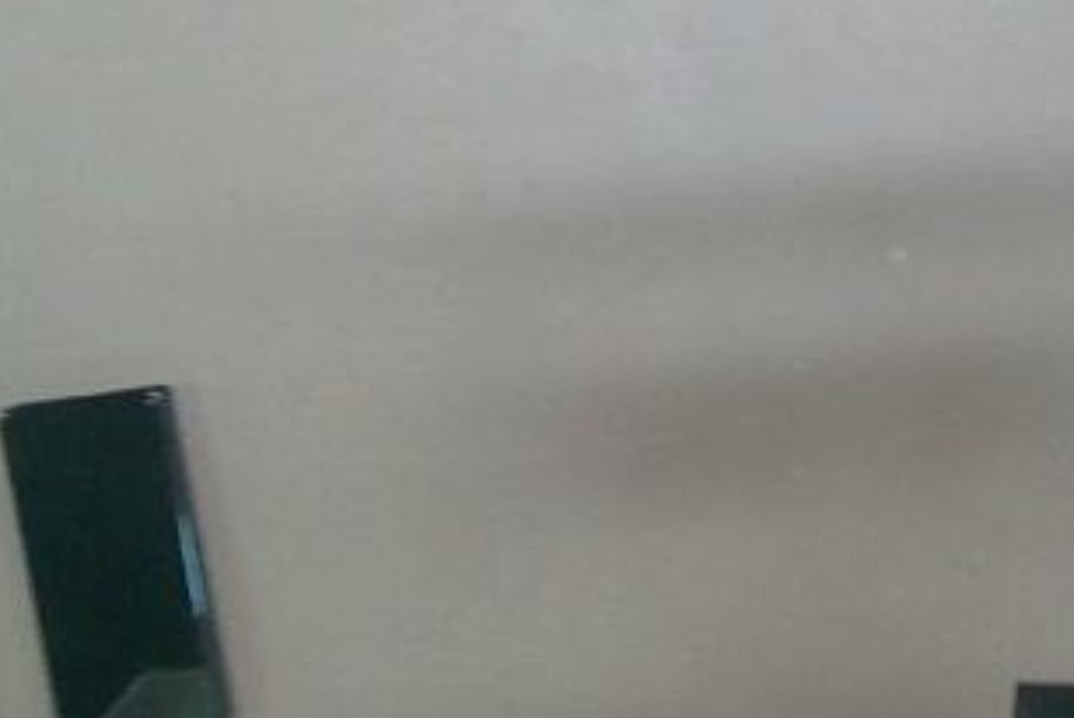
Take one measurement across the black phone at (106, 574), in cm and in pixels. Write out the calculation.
Real size ≈ 7.5 cm
Edge pixels: (34, 588), (202, 556)
Apparent size = √((202 - 34)² + (588 - 556)²) = 171 px
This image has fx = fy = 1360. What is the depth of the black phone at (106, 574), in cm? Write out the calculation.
Distance from the camera = focal length · real size / apparent size = 1360 · 7.5 / 171 = 59.6 cm
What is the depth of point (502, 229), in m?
0.547
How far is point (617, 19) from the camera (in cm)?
53.6
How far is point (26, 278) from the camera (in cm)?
55.6
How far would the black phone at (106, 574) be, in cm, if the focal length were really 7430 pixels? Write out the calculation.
Distance from the camera = focal length · real size / apparent size = 7430 · 7.5 / 171 = 325.9 cm
